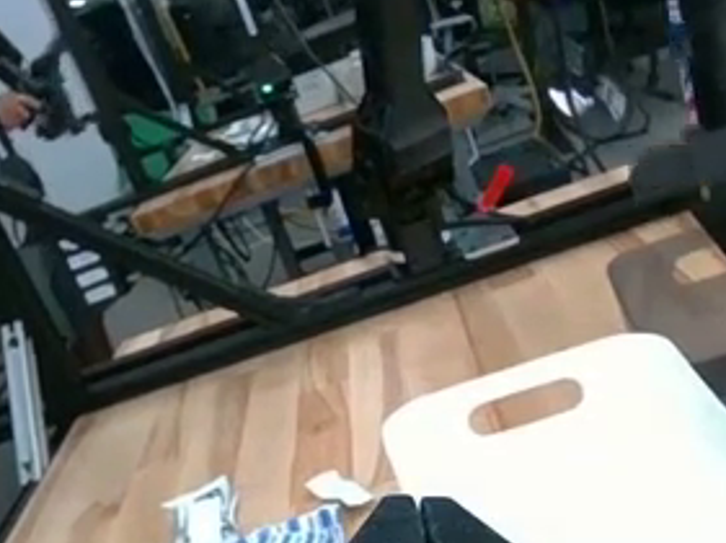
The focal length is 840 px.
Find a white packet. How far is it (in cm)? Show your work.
Location: (207, 508)
Endpoints: (173, 527), (236, 505)
Size in pixels = sqrt((236 - 173)**2 + (527 - 505)**2) = 67 px
Real size ~ 4.4 cm
Depth = focal length * real size / size in pixels = 840 * 4.4 / 67 = 55.2 cm
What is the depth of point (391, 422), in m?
0.403
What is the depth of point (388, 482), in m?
0.512
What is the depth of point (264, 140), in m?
1.980
